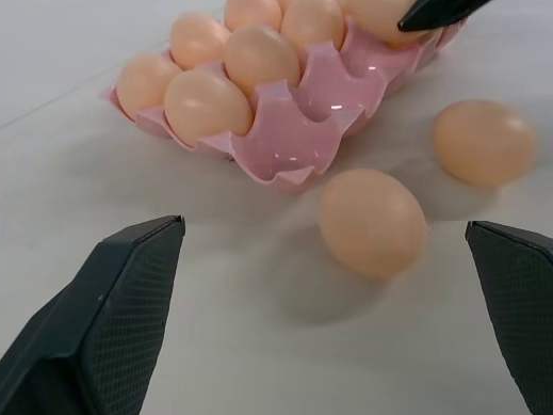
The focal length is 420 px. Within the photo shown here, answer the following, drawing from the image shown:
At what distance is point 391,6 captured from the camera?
0.223m

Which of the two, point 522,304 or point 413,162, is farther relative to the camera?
point 413,162

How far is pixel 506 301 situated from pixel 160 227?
0.073 metres

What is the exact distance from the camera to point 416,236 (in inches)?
6.27

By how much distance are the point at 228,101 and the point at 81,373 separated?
0.161 meters

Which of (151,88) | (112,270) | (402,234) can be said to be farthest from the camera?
(151,88)

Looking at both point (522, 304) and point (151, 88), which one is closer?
point (522, 304)

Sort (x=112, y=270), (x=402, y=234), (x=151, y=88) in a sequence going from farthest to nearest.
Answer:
(x=151, y=88) → (x=402, y=234) → (x=112, y=270)

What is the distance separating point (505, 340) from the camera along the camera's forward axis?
3.22 inches

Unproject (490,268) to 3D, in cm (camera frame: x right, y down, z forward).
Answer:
(4.8, 1.4, 9.1)

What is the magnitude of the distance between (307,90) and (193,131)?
6.6 cm

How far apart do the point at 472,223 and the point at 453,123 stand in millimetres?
116

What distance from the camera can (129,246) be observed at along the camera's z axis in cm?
7.5

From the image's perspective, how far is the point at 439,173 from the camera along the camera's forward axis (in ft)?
0.729

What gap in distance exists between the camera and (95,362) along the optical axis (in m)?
0.061

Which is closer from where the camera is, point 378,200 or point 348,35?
point 378,200

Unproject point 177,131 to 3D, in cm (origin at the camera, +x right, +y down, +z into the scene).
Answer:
(-4.8, -3.7, 20.8)

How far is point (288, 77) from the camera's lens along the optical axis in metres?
0.218

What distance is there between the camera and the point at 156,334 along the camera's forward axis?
8.3cm

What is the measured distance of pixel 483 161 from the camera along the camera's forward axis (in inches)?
7.54

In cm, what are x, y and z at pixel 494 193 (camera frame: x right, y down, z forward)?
(11.0, -0.7, 20.6)

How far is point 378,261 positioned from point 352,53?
13.3 centimetres

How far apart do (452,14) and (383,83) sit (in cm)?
4.9
